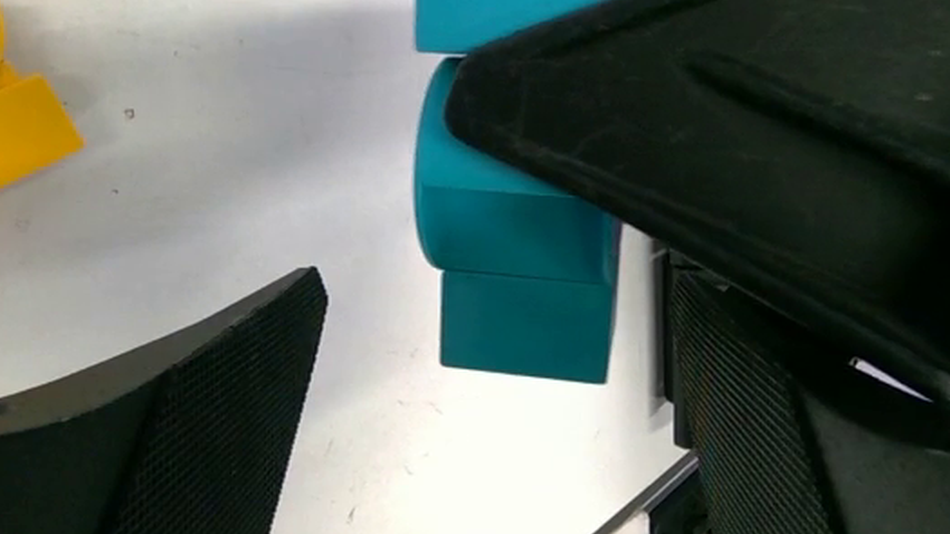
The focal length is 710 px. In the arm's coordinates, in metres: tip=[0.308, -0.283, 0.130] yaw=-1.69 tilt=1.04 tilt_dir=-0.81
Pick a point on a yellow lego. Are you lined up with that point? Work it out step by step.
Yellow lego: at (8, 123)
Where the gripper would land if it went straight down: (239, 214)
Error right in the image ≈ -0.066 m
Error up in the image ≈ 0.032 m
Image right, in the arm's axes = (cos(yaw), sin(yaw)) = (cos(-1.69), sin(-1.69)) = (-0.119, -0.993)
Image up, in the arm's axes = (-sin(yaw), cos(yaw)) = (0.993, -0.119)
Move = error right · image right + error up · image up = -0.066 · (-0.119, -0.993) + 0.032 · (0.993, -0.119) = (0.040, 0.062) m
Target = tip + move = (0.308, -0.283) + (0.040, 0.062) = (0.348, -0.221) m
Distance to move = √(0.040² + 0.062²) = 0.074 m
Lined up (within 0.02 m)? 0.074 ≥ 0.02, so no
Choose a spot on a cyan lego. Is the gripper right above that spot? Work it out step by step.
Cyan lego: at (527, 254)
Where the gripper would land if it went straight down: (239, 214)
Error right in the image ≈ -0.020 m, after correcting for the viewing angle (in raw pixels, the point is right of the landing spot)
Error up in the image ≈ 0.015 m, after correcting for the viewing angle (in raw pixels, the point is below the landing spot)
Image right, in the arm's axes = (cos(yaw), sin(yaw)) = (cos(-1.69), sin(-1.69)) = (-0.119, -0.993)
Image up, in the arm's axes = (-sin(yaw), cos(yaw)) = (0.993, -0.119)
Move = error right · image right + error up · image up = -0.020 · (-0.119, -0.993) + 0.015 · (0.993, -0.119) = (0.017, 0.018) m
Target = tip + move = (0.308, -0.283) + (0.017, 0.018) = (0.325, -0.265) m
Distance to move = √(0.017² + 0.018²) = 0.025 m
Lined up (within 0.02 m)? 0.025 ≥ 0.02, so no
